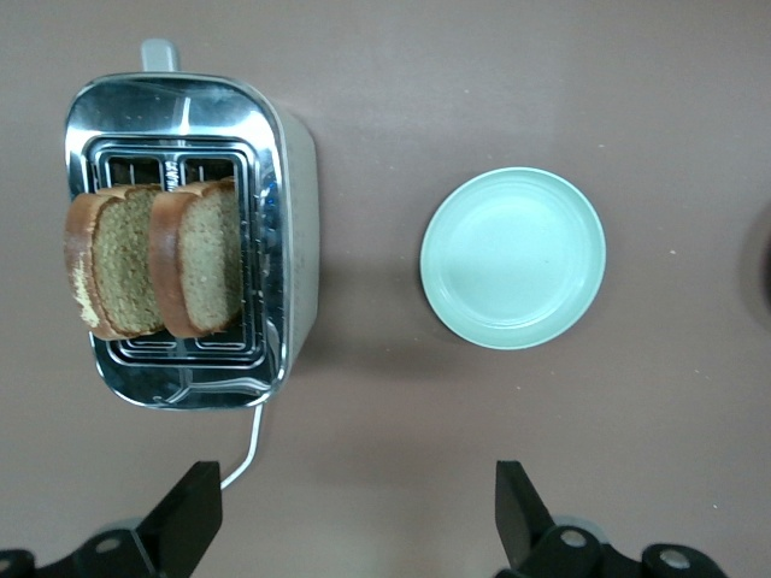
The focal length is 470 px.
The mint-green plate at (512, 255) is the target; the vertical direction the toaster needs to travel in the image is down.
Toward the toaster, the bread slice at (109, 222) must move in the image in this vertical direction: up.
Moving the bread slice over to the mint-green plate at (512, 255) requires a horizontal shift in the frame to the right.
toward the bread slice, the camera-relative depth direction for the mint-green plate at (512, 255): closer
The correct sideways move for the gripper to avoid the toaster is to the right.
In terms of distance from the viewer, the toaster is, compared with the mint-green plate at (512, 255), closer.
